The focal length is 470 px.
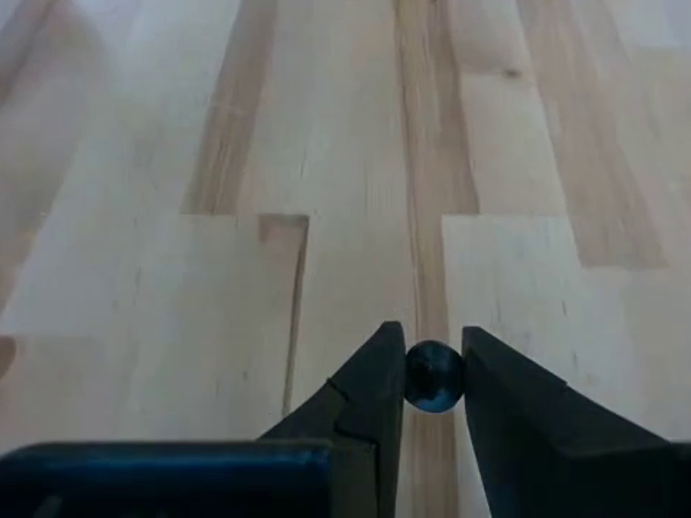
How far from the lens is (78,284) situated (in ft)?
0.49

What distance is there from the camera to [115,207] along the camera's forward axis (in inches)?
6.45

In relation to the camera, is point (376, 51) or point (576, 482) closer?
point (576, 482)

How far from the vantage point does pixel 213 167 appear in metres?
0.17

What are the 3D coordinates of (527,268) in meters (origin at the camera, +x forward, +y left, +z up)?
(0.141, -0.057, -0.003)

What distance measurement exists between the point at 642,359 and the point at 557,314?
26 millimetres

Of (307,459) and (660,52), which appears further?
(660,52)

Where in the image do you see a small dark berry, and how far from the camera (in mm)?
[434,374], 93 mm

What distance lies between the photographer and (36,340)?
14.0 centimetres

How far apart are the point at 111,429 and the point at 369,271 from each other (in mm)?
81

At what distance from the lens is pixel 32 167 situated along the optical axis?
6.90 inches

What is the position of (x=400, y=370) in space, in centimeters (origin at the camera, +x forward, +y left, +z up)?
(8.5, -1.0, -2.0)

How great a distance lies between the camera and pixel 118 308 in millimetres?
144

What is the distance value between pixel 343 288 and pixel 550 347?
0.206ft

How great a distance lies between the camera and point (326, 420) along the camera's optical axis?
0.06 metres

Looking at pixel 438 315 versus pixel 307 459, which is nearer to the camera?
pixel 307 459

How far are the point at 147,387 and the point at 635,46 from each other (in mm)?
232

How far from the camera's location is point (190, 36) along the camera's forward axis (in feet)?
0.69
